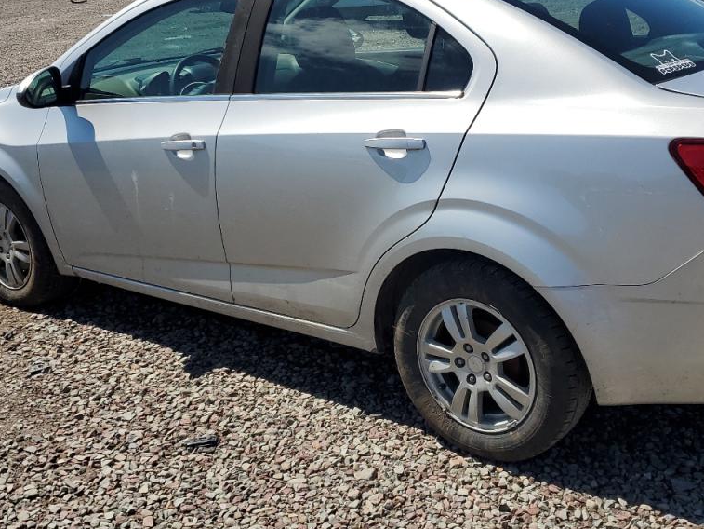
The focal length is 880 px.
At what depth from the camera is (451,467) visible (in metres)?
3.09

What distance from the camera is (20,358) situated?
4.23 metres

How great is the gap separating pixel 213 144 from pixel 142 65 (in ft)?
3.20

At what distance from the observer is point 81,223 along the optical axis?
4.09 meters

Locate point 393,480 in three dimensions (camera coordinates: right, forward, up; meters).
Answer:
(0.15, 3.06, -0.74)

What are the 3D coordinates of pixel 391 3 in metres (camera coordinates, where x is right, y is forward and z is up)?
(0.14, 3.07, 0.93)

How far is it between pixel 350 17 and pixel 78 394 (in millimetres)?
1970

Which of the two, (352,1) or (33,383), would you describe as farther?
(33,383)

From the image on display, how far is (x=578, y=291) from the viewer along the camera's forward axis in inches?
102

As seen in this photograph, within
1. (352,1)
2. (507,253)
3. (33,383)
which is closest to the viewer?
(507,253)

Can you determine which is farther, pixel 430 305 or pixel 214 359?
pixel 214 359

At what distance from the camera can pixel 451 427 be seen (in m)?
3.10

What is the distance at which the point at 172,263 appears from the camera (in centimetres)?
380

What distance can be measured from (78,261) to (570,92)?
258 cm

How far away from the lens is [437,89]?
2900mm

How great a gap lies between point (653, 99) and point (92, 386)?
264 cm

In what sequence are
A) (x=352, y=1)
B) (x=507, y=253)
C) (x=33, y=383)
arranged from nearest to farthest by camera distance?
(x=507, y=253) → (x=352, y=1) → (x=33, y=383)

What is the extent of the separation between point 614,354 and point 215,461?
150 cm

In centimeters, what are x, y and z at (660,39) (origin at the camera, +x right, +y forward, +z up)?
(107, 294, 78)

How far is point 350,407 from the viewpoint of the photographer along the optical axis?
3.55 metres

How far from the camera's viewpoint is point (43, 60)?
49.6ft

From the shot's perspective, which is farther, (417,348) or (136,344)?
(136,344)

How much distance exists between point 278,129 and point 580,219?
1.23m
